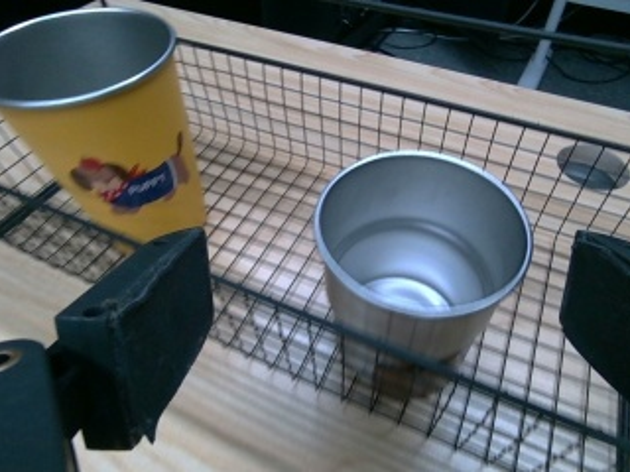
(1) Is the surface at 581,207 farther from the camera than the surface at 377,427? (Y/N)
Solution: Y
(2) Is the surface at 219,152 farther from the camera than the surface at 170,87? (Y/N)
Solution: Y
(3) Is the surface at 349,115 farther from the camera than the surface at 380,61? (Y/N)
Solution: N
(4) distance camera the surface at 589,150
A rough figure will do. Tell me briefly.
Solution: The camera is 30 centimeters from the surface at 589,150.
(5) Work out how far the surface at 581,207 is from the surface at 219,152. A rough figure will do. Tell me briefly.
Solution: About 25 centimeters apart.
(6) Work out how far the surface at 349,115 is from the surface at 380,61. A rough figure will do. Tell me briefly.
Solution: Roughly 9 centimeters in a straight line.
